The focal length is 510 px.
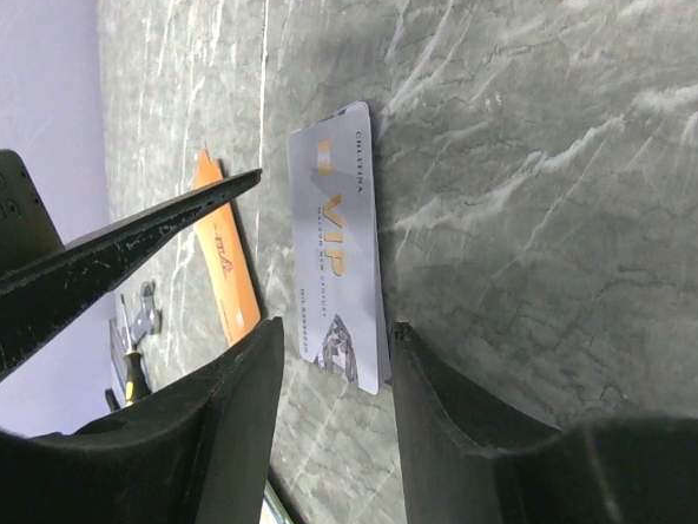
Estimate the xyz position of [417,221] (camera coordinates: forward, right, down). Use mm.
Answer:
(142, 19, -11)

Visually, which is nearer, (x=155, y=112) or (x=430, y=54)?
(x=430, y=54)

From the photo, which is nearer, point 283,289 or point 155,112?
point 283,289

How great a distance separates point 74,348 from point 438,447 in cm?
82.2

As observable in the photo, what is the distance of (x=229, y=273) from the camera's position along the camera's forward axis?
0.887ft

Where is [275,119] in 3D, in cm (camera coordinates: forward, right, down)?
(21.3, -3.1, -5.9)

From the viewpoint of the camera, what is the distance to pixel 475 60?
118 millimetres

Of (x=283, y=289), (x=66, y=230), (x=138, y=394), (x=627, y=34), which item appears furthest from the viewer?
(x=66, y=230)

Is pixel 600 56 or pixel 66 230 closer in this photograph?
pixel 600 56

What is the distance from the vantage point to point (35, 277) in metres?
0.133

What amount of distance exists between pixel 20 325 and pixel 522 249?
0.407 ft

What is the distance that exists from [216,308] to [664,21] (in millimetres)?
275

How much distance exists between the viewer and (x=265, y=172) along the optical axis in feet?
0.750

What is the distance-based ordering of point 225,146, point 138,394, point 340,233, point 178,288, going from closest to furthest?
1. point 340,233
2. point 225,146
3. point 178,288
4. point 138,394

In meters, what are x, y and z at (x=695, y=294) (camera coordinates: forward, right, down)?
(0.083, 0.057, 0.005)

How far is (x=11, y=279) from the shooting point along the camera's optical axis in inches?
5.13

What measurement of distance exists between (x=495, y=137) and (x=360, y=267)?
0.202 ft

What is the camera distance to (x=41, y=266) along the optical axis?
0.136 metres

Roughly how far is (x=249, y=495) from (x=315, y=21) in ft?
0.497

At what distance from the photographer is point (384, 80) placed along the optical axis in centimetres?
14.9

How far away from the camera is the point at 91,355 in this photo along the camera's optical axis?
0.784 meters

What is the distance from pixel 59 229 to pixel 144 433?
721 mm

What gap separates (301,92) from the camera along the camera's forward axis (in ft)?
0.629
